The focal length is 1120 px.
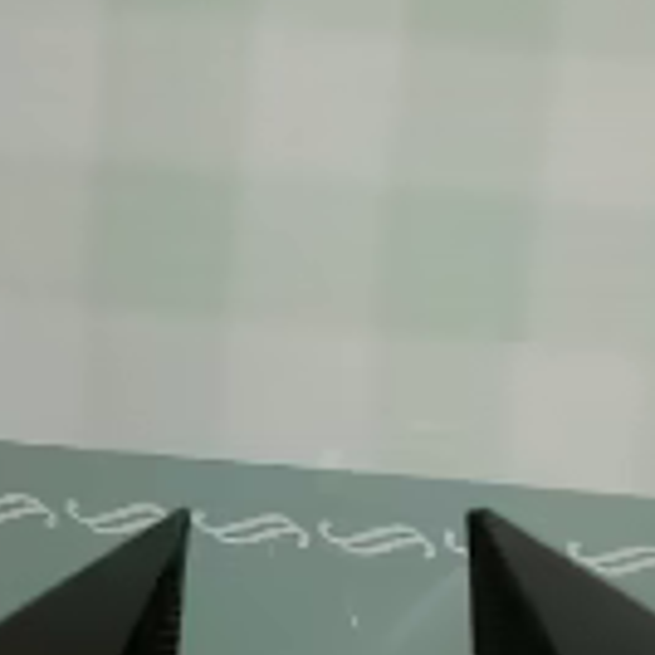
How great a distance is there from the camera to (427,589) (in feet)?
1.080

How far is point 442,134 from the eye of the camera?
0.317 metres

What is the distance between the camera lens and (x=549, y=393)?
0.325 meters

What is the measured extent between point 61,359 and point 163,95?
0.080m

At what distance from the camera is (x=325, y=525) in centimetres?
32.7

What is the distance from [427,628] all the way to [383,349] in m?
0.084

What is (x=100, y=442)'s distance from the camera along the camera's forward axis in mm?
321

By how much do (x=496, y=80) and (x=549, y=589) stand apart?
19.1 centimetres

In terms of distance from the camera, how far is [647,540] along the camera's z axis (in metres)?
0.330

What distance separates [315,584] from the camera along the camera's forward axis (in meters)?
0.328

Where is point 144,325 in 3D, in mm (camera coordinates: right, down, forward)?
(-52, -1, 318)

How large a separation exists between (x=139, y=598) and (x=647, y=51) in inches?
8.98

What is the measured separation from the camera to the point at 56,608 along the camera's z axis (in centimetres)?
14.8

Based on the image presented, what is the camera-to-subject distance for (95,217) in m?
0.314

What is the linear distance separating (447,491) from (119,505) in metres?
0.095

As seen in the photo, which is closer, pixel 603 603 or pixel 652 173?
pixel 603 603

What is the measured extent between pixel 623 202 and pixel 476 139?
0.046 m

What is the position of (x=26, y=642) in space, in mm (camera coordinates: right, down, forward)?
(-37, 39, 137)

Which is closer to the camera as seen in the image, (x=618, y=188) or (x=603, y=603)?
(x=603, y=603)

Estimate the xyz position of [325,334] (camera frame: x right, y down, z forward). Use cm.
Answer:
(-0.1, 0.2, 32.1)

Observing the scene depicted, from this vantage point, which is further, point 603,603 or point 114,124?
point 114,124
